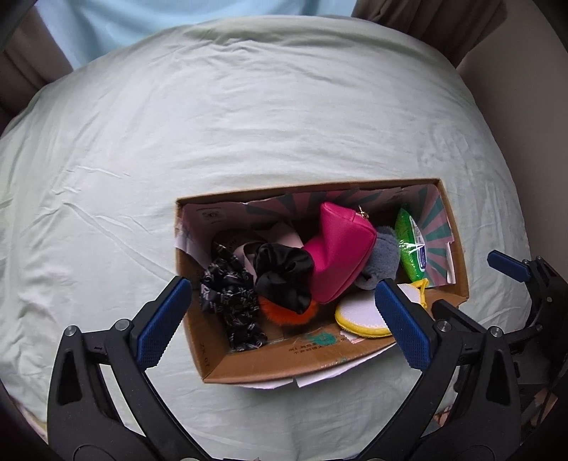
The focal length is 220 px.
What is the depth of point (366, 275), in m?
0.221
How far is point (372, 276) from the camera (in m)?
0.219
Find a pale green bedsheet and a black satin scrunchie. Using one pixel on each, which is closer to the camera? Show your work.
Pale green bedsheet: at (212, 124), depth ~ 32.0 cm
Black satin scrunchie: at (284, 273), depth ~ 19.4 cm
Comparison: 19.4 < 32.0
Closer to the camera: black satin scrunchie
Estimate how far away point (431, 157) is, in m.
0.356
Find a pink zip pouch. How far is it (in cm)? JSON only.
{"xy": [337, 248], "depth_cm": 19.7}
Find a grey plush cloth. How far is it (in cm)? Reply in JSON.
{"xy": [382, 255], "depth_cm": 22.1}
